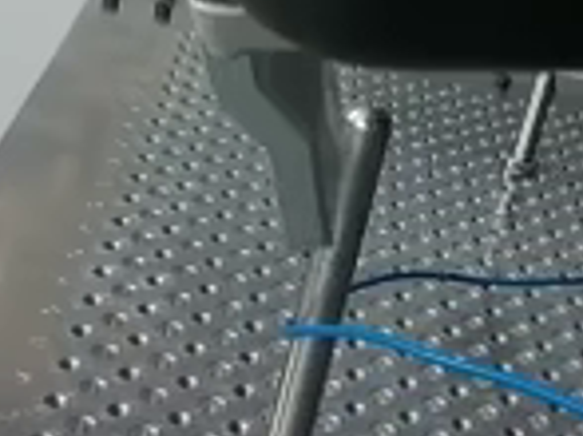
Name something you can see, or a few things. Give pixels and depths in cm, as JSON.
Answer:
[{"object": "thin upright metal post", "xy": [311, 362], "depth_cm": 31.2}]

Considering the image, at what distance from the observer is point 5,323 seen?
44.9cm

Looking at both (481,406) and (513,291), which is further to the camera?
(513,291)

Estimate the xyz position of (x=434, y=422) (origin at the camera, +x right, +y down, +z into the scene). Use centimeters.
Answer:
(5.2, 7.5, 44.0)

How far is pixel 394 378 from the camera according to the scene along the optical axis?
0.459m

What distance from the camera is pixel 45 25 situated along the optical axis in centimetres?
130.0

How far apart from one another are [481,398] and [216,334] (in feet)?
0.340

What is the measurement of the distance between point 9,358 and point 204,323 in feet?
0.245

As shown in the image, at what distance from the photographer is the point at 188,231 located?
52.4cm

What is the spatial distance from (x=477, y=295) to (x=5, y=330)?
0.196 metres

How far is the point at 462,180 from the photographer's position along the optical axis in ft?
2.024

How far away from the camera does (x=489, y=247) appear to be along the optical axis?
55.9 cm

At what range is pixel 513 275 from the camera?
541mm

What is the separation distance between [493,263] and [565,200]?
9.2 centimetres

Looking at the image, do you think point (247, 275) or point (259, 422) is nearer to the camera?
point (259, 422)

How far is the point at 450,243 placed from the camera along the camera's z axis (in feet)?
1.828

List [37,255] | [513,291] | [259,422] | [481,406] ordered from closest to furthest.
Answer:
[259,422], [481,406], [37,255], [513,291]

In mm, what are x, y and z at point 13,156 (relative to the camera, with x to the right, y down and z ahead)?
(-120, -27, 550)
